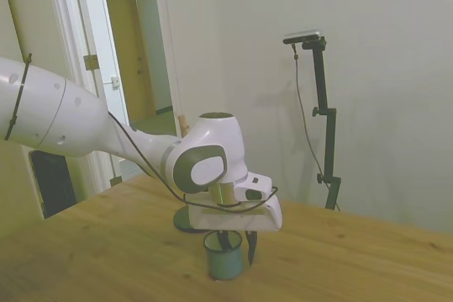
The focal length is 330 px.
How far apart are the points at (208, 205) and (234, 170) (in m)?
0.11
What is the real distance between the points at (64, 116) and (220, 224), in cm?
40.9
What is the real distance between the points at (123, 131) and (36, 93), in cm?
21.0
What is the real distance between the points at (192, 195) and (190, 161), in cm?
17.9
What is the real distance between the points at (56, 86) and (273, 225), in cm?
47.5
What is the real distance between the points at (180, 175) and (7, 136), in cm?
26.6
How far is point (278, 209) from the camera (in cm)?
64.8
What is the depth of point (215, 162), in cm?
58.9
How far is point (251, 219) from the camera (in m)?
0.67
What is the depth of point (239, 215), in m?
0.68
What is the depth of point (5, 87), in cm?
40.4
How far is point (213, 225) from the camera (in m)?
0.71
